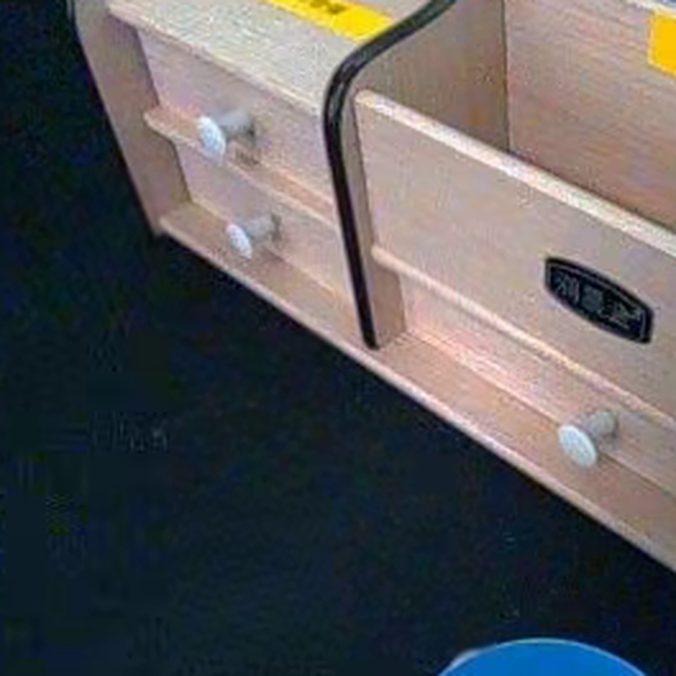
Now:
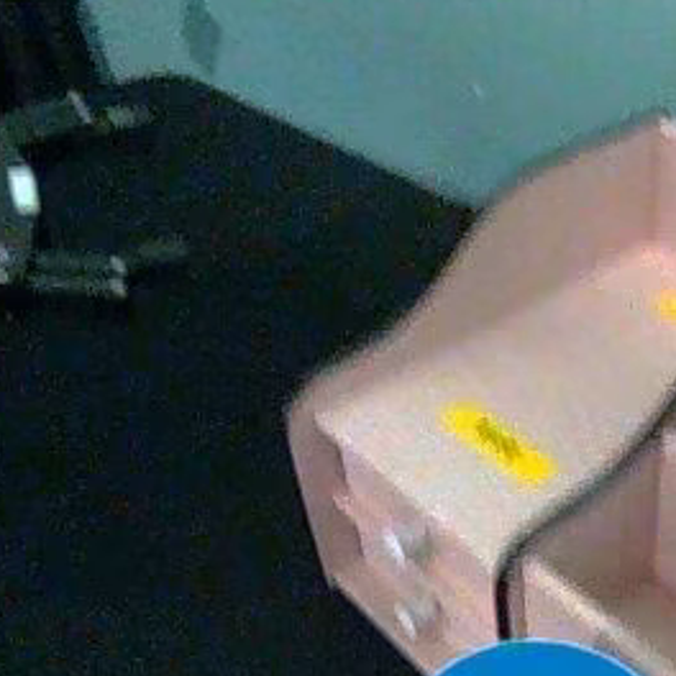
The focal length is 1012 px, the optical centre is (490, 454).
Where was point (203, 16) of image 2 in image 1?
out of view
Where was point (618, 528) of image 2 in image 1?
[463, 70]
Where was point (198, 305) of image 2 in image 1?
out of view
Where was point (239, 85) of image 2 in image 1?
out of view
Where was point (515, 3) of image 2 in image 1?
out of view
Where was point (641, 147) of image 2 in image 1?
out of view
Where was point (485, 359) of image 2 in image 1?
out of view
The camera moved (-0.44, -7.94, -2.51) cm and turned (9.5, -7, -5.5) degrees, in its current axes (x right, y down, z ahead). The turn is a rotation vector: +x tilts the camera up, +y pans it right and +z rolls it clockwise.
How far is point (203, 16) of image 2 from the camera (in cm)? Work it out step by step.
Match in image 1: out of view, so can't triangulate
Depth ≈ 79.8 cm
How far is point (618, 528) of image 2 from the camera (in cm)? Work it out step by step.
Match in image 1: (463, 70)
Lens distortion: small
With the camera's turn undone = (463, 70) rotated by (-9.5, 7, 5.5) degrees = (613, 255)
Shift in y = 255 - 528 = -273 px
Pixels from centre = 255 - 454 = -199 px
Depth = (focal length * move down - pixels from centre * move ahead) / shift = (1012 * (-7.94) - (-199) * (-2.51)) / (-273) = (-8035.28 - 499.49) / (-273) = -8534.77 / (-273) = 31.3 cm
